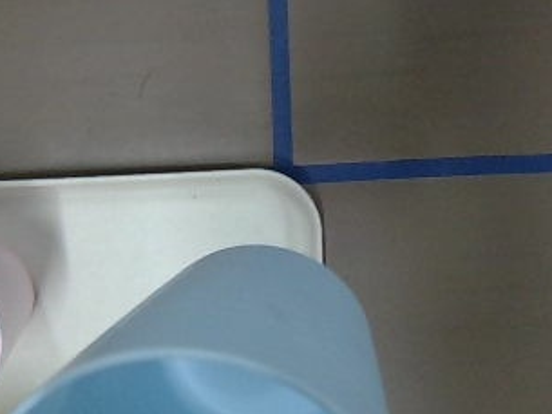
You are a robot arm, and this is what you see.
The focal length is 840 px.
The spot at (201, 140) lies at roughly 443mm from the camera.
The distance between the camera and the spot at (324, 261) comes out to 452mm.
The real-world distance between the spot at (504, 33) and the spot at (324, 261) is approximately 153mm.
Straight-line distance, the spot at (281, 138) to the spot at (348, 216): 55mm.
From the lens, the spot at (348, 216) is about 448mm away.
